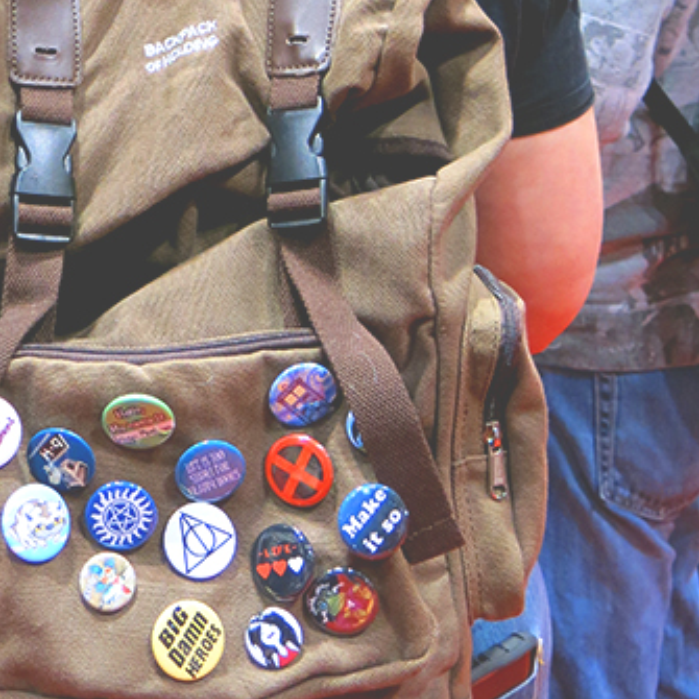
> Depth estimate for the backpack top flap, please. (in cm) Return JSON.
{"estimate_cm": 82.3}
> Please give distance of the 'big damn heroes' pin located at (188,641) from the backpack compression strap located at (28,245). (in cm) Return JSON.
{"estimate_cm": 20.3}
> Distance from camera to the 'big damn heroes' pin located at (188,641): does it exceed 200 cm? Return JSON.
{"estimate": false}
> How far away from the viewer does the backpack front pocket located at (117,652) sit (cm)? Return JSON.
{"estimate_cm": 79.4}
> Depth to the backpack compression strap located at (28,245), please. (in cm) Return JSON.
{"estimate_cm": 80.8}
> What's the depth to the spot at (238,251) (cm)? Return JSON.
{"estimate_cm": 82.6}
